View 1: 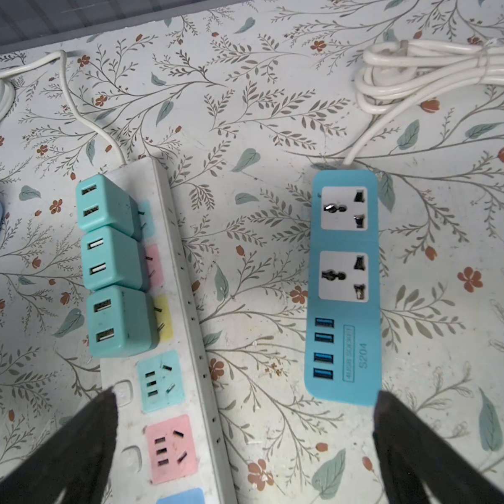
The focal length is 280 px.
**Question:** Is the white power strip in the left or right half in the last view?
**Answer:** left

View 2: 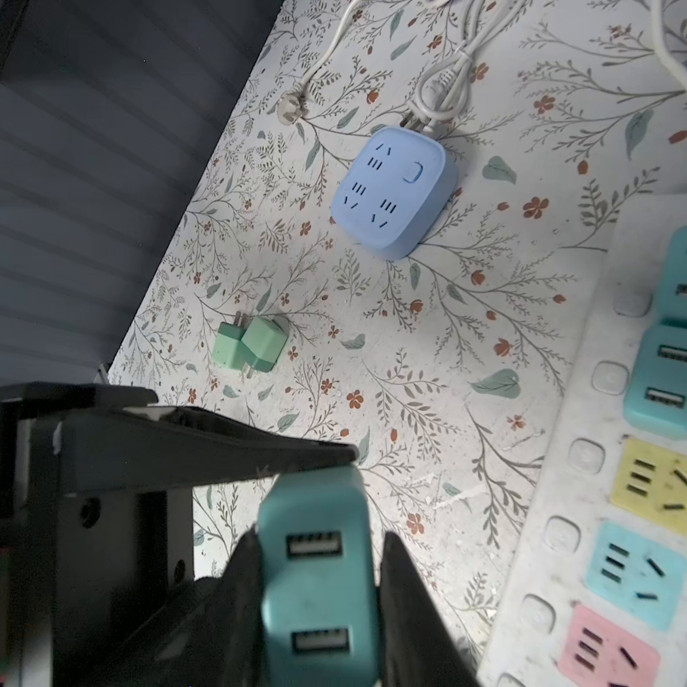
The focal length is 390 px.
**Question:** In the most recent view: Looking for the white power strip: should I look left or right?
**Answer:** right

